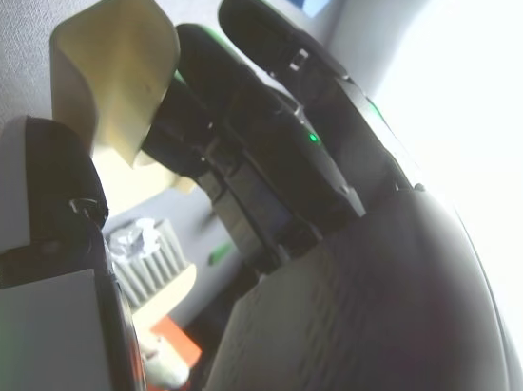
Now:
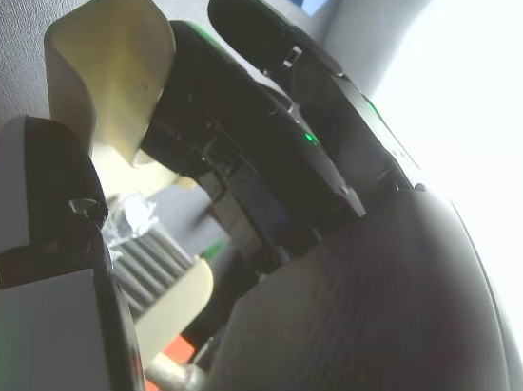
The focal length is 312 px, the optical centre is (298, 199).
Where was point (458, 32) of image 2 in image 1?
[460, 31]
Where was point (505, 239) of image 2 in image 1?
[512, 237]
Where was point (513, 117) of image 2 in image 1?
[516, 113]
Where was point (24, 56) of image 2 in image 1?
[40, 57]
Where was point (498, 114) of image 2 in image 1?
[502, 111]
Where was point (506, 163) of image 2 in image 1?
[511, 160]
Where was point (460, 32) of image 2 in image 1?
[461, 30]
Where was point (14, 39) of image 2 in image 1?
[31, 41]
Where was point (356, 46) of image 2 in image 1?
[359, 46]
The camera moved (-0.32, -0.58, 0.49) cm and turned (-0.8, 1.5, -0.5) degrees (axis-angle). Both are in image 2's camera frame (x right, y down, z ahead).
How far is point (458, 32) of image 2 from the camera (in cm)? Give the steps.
Match in image 1: (460, 31)
Lens distortion: small
Corrected for the turn = (460, 31) rotated by (0.8, -1.5, 0.5) degrees = (452, 29)
Shift in x = 452 - 458 = -6 px, too small to triangulate
Estimated depth ≈ 28.4 cm
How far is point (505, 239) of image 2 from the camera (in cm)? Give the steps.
Match in image 1: (512, 237)
Lens distortion: small
Corrected for the turn = (512, 237) rotated by (0.8, -1.5, 0.5) degrees = (500, 234)
Shift in x = 500 - 505 = -5 px, too small to triangulate
Estimated depth ≈ 40.8 cm
